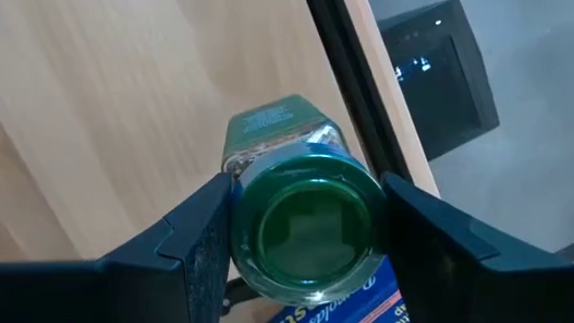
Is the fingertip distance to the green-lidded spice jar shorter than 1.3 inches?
yes
